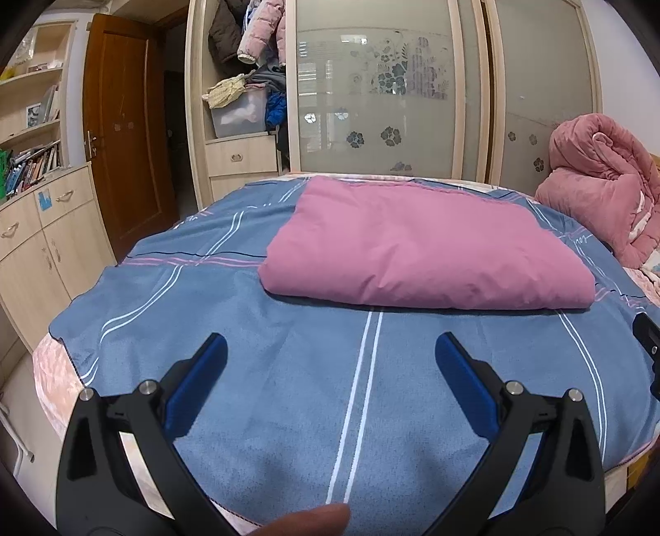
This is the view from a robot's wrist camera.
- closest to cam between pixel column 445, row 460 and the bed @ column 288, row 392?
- Pixel column 445, row 460
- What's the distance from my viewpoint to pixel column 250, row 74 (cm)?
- 102.0 cm
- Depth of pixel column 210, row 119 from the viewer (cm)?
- 114.9 cm
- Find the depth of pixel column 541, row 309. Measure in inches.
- 11.2 in
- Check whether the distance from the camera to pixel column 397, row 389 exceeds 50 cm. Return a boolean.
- False
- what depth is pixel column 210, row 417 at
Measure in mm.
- 175 mm
